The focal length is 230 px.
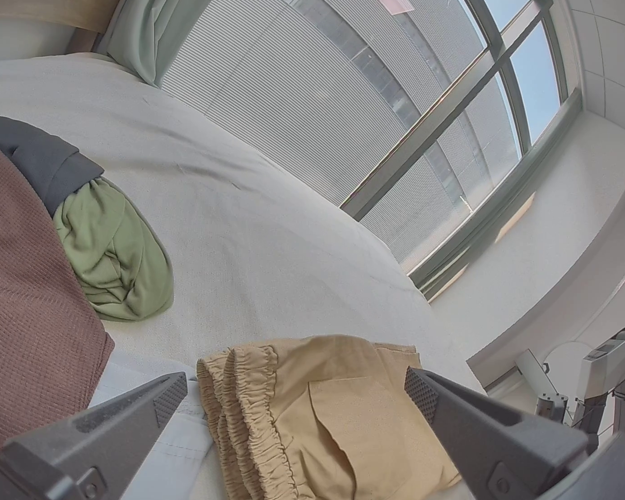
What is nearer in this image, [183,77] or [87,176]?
[87,176]

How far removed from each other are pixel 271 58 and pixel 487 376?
290.2 cm

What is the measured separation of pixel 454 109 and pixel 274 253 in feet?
4.910

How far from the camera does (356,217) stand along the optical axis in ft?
4.942

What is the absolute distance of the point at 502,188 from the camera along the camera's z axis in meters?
1.655

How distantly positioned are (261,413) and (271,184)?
0.668m

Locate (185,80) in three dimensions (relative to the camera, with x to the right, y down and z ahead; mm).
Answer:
(-531, -743, 789)

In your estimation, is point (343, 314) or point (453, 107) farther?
point (453, 107)

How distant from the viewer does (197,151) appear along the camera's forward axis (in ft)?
1.569

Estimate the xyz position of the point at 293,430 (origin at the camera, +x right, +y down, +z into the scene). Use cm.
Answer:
(-1.2, 13.1, 14.3)

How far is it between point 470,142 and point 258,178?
1599mm

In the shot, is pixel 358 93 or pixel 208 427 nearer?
pixel 208 427

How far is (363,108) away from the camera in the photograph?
3.856ft

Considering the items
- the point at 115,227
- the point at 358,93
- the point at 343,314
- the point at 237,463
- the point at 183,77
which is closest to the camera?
the point at 237,463

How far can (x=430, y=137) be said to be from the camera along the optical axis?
126.7 cm

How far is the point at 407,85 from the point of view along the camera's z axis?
115.7 cm

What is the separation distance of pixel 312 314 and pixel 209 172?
13.54 inches

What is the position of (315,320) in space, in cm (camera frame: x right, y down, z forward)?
(0.6, 10.4, 33.7)

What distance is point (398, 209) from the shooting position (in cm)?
161.5

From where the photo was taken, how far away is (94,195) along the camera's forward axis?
151mm

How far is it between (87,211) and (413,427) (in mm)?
417

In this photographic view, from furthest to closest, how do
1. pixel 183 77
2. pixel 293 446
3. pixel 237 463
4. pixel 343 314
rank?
pixel 183 77
pixel 343 314
pixel 293 446
pixel 237 463

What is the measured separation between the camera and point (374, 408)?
0.222 m
